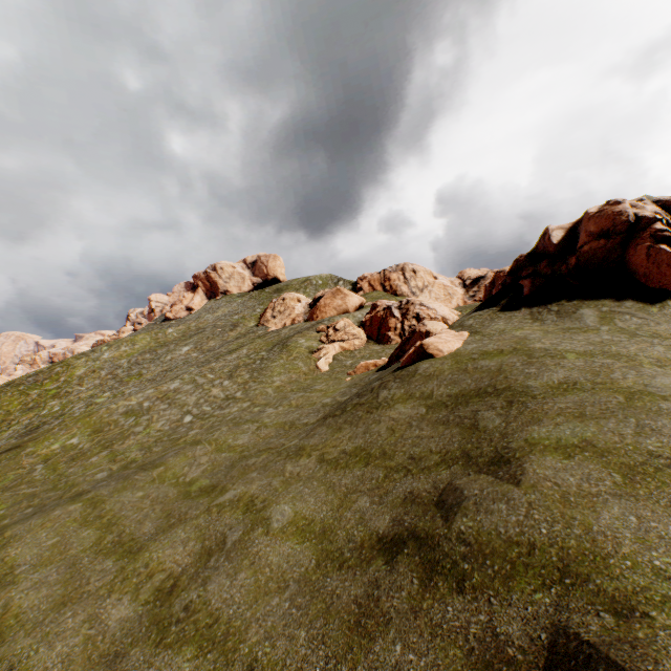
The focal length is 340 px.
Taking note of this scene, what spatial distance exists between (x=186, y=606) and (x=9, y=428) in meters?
50.5

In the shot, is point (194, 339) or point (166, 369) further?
point (194, 339)

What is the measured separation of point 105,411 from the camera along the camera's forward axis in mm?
32156

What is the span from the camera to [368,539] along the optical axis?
849cm

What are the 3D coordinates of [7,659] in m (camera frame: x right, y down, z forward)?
(-8.29, 8.21, 8.49)

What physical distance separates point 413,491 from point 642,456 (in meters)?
5.22

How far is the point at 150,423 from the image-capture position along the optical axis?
2883 centimetres

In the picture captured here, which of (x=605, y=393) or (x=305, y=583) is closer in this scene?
(x=305, y=583)

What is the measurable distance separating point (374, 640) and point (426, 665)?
1.04m

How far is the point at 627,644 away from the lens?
4.04m

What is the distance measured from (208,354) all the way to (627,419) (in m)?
50.5

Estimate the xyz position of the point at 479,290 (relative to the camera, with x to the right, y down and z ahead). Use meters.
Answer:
(29.43, -9.10, 68.50)

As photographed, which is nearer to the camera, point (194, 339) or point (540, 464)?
point (540, 464)

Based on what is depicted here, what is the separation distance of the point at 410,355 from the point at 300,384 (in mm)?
15148

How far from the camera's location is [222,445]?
19.5 metres

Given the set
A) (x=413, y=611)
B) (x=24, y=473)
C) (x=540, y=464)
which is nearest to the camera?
(x=413, y=611)

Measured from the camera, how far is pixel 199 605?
8.38 metres

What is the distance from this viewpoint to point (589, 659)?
4.09 metres

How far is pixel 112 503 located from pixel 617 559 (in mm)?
17980

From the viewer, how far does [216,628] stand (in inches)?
299

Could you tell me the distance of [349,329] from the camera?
40375 millimetres

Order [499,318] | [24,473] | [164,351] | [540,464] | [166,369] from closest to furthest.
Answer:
[540,464], [499,318], [24,473], [166,369], [164,351]

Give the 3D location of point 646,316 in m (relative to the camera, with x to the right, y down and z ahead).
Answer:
(13.85, -0.86, 14.95)
